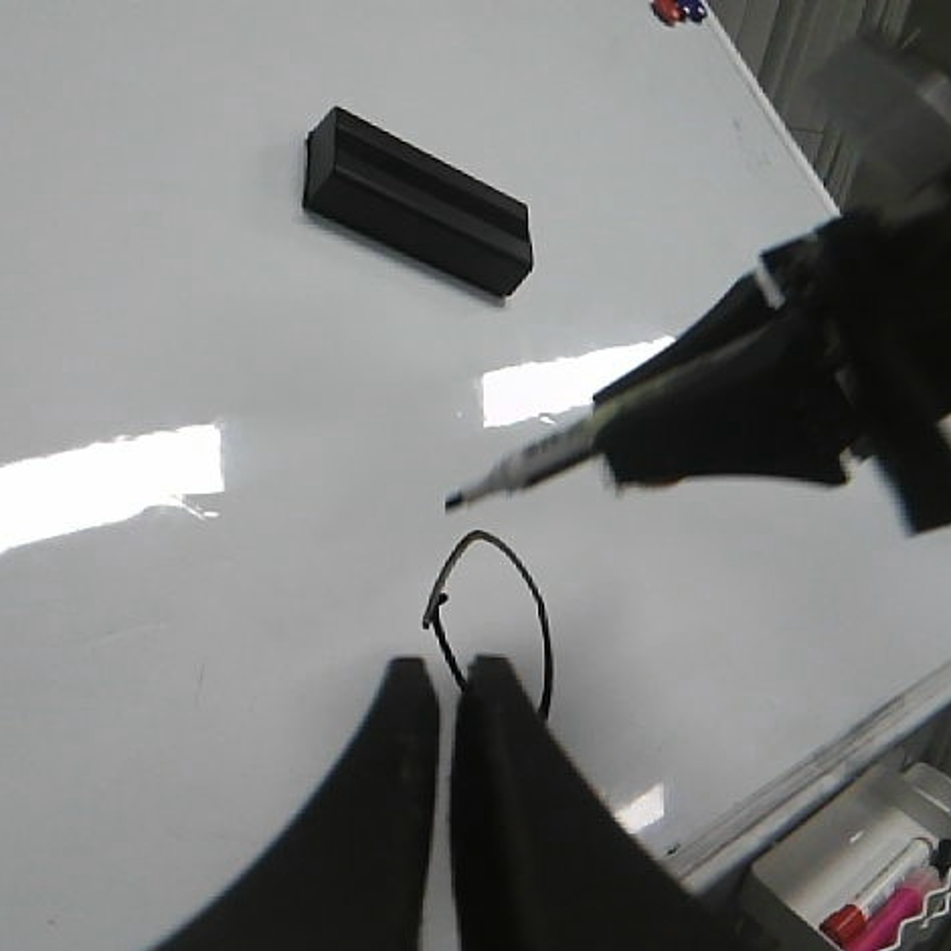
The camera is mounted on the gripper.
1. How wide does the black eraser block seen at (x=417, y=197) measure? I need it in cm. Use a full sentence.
The black eraser block seen at (x=417, y=197) has a width of 5 centimeters.
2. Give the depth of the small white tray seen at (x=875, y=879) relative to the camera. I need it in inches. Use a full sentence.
Seen from the camera, the small white tray seen at (x=875, y=879) lies at a depth of 26 inches.
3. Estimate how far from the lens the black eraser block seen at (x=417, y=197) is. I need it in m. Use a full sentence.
The black eraser block seen at (x=417, y=197) lies at roughly 0.48 meters from the camera.
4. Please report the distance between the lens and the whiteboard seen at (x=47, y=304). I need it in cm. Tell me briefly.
The whiteboard seen at (x=47, y=304) sits 36 centimeters from the camera.
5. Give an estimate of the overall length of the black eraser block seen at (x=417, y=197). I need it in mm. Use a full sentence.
The longest measurement of the black eraser block seen at (x=417, y=197) is around 126 millimeters.
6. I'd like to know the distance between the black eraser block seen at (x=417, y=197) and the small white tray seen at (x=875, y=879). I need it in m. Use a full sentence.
The straight-line distance between the black eraser block seen at (x=417, y=197) and the small white tray seen at (x=875, y=879) is 0.53 meters.
